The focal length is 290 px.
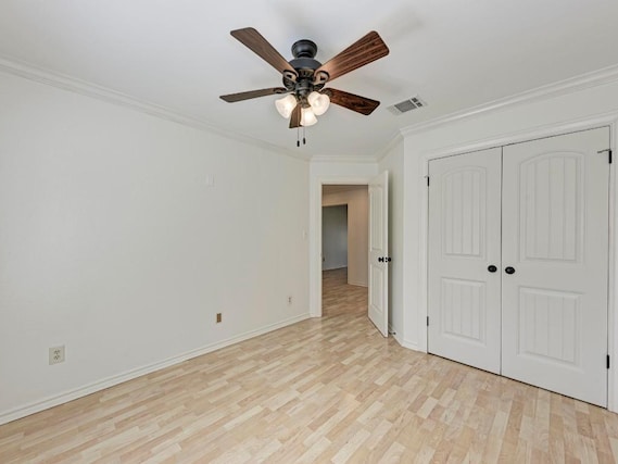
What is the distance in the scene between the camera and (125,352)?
2.43 m

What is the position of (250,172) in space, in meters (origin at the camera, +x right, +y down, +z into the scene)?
(-0.71, -0.72, 3.42)

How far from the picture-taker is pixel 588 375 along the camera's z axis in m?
2.13

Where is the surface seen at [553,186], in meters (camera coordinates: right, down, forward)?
(1.90, -0.36, 2.26)

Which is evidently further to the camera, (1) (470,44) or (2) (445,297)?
(2) (445,297)

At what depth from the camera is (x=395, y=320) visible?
3429mm

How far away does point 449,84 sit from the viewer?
216cm

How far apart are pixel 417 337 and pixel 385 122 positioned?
2.25 metres

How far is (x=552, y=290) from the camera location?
7.47 feet

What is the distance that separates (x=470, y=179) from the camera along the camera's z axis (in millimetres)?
2675

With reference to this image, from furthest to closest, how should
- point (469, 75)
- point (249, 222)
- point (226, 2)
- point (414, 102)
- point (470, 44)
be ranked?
1. point (249, 222)
2. point (414, 102)
3. point (469, 75)
4. point (470, 44)
5. point (226, 2)

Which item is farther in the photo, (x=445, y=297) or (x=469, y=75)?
(x=445, y=297)

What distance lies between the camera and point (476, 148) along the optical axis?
263 centimetres

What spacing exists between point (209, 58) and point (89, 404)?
259cm

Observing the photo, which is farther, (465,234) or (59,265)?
(465,234)

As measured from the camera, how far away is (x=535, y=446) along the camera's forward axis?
1.71m

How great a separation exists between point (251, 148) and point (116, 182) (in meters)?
1.52

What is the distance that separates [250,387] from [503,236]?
2.49 m

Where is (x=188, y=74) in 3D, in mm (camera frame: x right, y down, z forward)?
(-856, -1116, 2012)

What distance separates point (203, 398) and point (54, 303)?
1297mm

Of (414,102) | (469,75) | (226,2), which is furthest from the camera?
(414,102)

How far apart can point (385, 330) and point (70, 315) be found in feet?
10.0

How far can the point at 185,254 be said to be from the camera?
282 cm
